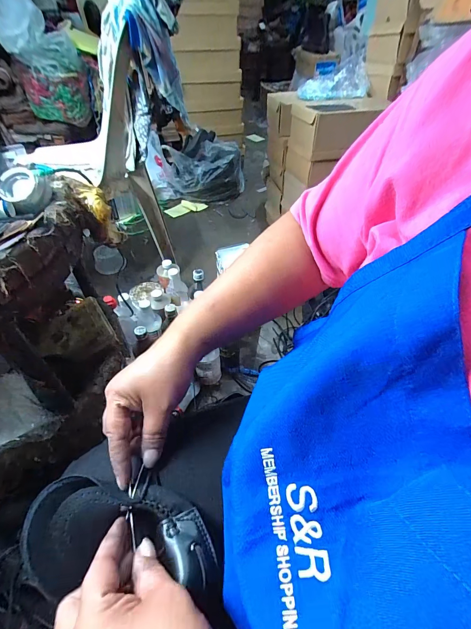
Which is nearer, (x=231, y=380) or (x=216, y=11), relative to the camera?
(x=231, y=380)

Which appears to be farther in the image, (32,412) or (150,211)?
(150,211)

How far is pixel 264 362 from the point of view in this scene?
89.4 cm

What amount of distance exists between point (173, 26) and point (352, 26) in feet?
6.004

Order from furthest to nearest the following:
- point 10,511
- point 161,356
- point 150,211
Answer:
point 150,211
point 10,511
point 161,356

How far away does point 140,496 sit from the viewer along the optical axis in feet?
0.855

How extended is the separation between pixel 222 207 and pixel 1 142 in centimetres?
96.8

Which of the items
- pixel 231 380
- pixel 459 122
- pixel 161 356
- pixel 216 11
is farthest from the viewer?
pixel 216 11

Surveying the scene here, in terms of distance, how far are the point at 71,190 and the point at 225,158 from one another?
1.208 metres

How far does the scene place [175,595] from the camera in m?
0.181

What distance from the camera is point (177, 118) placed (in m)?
0.834

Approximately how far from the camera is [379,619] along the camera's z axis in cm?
13.3

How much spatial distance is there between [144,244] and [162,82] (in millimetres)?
660

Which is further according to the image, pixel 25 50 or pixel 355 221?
pixel 25 50

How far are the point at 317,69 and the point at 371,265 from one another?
2.188 m

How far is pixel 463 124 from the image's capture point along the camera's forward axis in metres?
0.158

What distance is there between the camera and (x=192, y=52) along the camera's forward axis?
4.757 ft

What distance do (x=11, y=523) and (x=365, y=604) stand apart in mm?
645

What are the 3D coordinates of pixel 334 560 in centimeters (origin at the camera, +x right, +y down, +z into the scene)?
(4.9, 12.2, 15.1)

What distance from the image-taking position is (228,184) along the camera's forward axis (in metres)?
1.524

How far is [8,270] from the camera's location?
0.314 metres

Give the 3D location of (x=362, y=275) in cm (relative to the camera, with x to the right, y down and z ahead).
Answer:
(8.4, -2.6, 20.2)

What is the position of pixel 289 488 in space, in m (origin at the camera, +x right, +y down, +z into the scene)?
(0.030, 0.097, 0.171)
